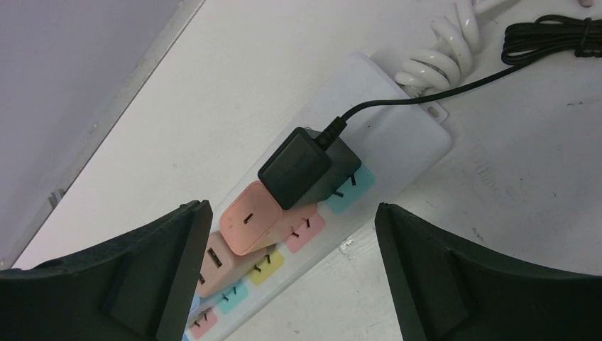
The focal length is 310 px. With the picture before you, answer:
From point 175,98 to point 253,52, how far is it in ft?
0.315

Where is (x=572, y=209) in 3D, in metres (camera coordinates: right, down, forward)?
(0.144, 0.021, 0.160)

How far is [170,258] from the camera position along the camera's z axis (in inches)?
4.13

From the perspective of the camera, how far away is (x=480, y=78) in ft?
0.581

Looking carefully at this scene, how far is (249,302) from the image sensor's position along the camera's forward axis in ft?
0.738

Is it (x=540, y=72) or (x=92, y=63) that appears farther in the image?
(x=92, y=63)

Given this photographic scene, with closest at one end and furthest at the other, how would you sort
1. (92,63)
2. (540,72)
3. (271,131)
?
(540,72), (271,131), (92,63)

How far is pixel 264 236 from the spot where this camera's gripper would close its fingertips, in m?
0.028

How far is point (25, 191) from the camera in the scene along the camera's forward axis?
16.29 inches

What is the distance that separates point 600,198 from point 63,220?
531 millimetres

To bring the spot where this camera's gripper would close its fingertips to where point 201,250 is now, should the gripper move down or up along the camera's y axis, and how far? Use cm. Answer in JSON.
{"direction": "down", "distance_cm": 1.8}

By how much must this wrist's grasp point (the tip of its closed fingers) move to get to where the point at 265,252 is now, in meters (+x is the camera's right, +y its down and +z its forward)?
(-0.019, 0.035, 0.049)

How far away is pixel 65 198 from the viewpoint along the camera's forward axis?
1.312 feet

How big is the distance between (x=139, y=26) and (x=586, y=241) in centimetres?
38.7

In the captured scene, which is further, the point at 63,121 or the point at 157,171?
the point at 63,121

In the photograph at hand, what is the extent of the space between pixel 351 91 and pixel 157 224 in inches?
5.08

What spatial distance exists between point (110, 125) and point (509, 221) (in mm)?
399

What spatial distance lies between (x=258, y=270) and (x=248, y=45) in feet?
0.582

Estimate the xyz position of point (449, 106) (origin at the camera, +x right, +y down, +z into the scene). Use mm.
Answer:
(91, -39, 186)

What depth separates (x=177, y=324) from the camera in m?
0.111

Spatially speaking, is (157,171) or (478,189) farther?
(157,171)

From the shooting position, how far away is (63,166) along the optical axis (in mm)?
410

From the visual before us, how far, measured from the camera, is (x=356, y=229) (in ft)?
0.622

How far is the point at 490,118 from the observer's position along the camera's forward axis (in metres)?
0.176

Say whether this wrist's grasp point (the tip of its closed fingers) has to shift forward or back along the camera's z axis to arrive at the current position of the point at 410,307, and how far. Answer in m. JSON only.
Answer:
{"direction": "back", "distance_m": 0.042}

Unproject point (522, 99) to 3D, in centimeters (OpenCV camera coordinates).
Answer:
(12.3, -3.9, 16.8)

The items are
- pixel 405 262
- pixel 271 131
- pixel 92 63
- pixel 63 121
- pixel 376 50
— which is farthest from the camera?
pixel 63 121
